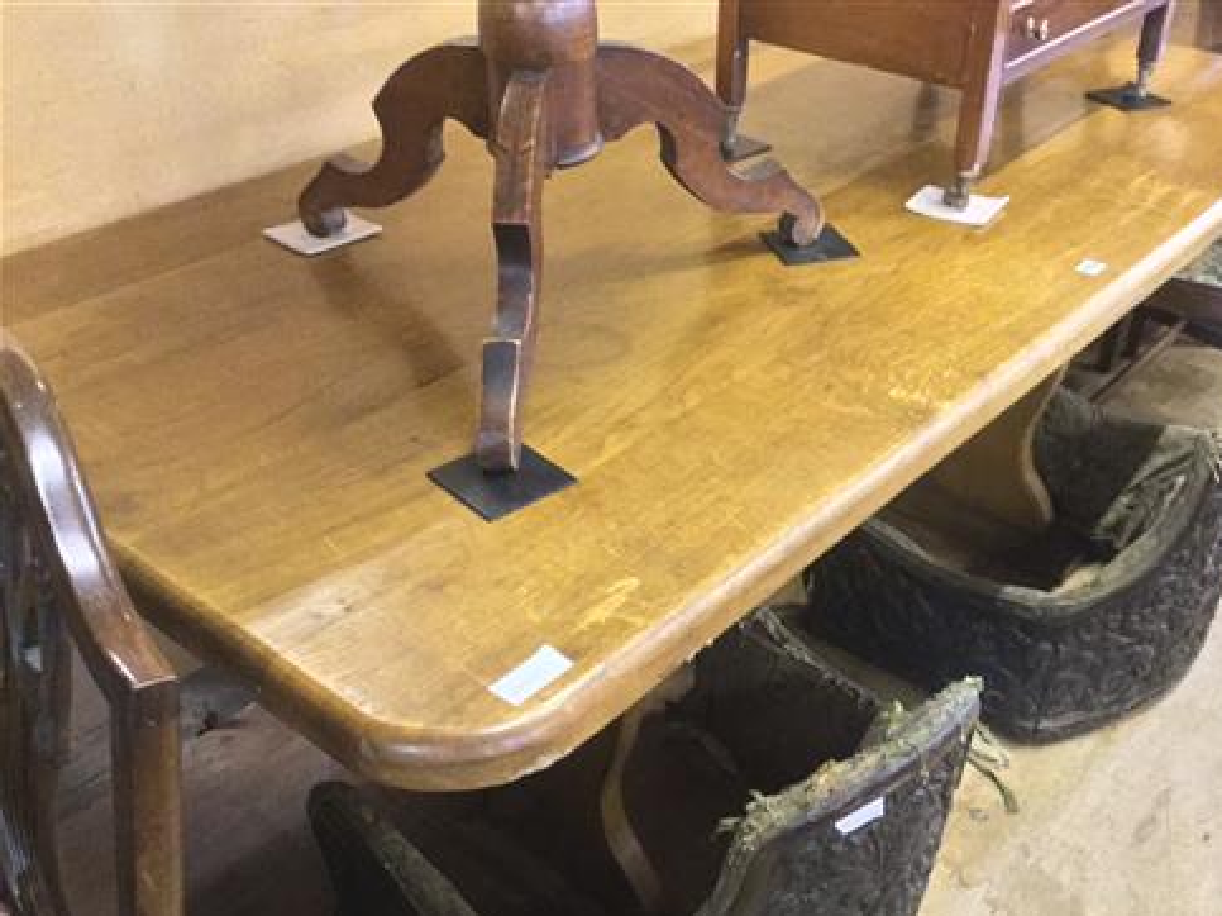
The spot at pixel (950, 646) vs the scrolled wooden leg at pixel (512, 269): is the first one nearer the camera? Return a boolean.

False

What's the range from the camera to the spot at pixel (681, 401)? Answer in m.

About 1.98 m.

What's the as-the-crow-flies distance from the scrolled wooden leg at pixel (512, 269) to the spot at pixel (390, 735)? Answer in m.

Roughly 0.50 m.

depth from camera for the spot at pixel (390, 735)
Answer in m.

I'd estimate 1.62 m.

Calculate the distance from the spot at pixel (1185, 370) to the spot at pixel (681, 401). Answer in m.

The distance is about 2.21 m.

the depth at the spot at pixel (1185, 370)? Answer in m.

Approximately 3.96 m.

